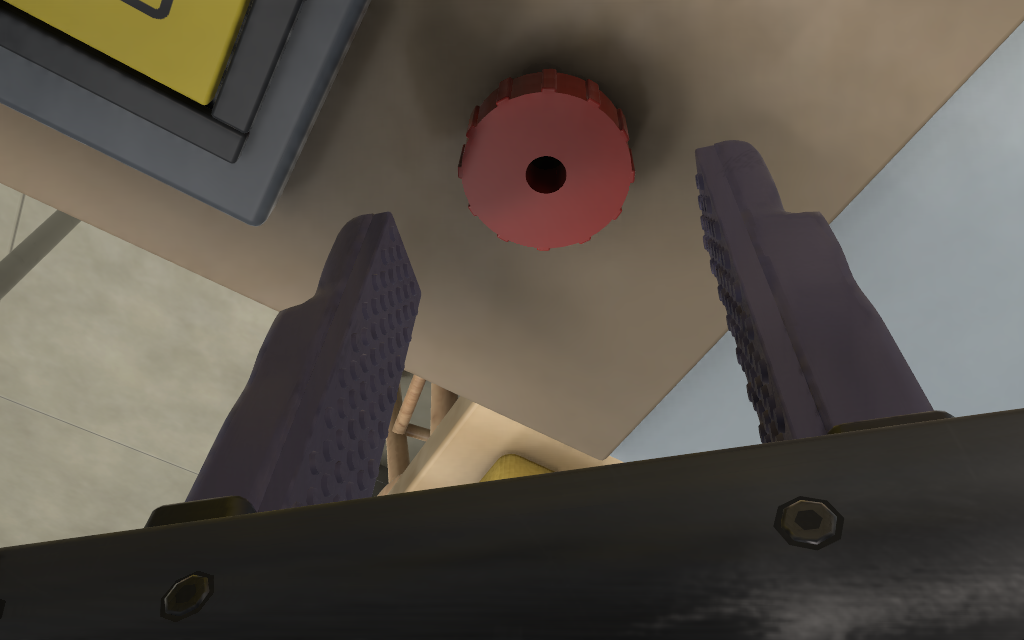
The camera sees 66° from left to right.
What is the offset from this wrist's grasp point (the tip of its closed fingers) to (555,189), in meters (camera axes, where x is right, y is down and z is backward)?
(0.002, -0.010, -0.019)

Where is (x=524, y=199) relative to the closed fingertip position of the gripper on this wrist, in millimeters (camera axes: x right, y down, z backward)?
(-4, -8, -20)

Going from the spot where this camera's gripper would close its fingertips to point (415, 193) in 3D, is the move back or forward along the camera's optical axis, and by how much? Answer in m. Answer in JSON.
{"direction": "forward", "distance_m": 0.039}

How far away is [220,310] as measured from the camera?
130.0 centimetres

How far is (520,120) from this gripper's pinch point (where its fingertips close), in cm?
2.5

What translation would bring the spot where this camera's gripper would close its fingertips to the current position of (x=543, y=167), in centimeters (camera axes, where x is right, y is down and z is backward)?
(0.0, -1.7, -2.9)

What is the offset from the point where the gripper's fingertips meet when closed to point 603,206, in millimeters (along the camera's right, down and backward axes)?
(13, -6, -20)

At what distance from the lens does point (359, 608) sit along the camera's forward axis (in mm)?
61

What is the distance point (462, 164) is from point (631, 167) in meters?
0.036

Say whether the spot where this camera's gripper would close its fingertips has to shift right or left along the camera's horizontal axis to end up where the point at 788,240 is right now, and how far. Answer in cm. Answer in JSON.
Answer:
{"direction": "right", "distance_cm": 3.1}

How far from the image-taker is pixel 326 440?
10.6cm

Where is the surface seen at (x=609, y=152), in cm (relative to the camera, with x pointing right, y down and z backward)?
(2.0, -3.5, -16.4)

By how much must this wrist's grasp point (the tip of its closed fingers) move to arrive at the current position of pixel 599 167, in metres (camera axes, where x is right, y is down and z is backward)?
(0.011, -0.014, -0.015)

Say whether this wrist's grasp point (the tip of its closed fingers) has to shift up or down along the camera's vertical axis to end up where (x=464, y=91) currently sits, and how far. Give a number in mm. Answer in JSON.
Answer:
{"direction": "up", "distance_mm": 33}

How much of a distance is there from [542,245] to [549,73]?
0.037 m

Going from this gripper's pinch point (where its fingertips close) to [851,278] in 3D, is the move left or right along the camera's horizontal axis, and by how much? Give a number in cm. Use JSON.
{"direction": "right", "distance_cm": 3.6}

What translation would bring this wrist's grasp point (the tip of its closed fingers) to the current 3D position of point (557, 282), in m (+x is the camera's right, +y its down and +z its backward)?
(0.005, 0.008, -0.052)

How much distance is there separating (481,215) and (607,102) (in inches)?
1.42

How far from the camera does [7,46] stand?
0.154m

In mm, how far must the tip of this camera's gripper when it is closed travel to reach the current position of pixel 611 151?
25
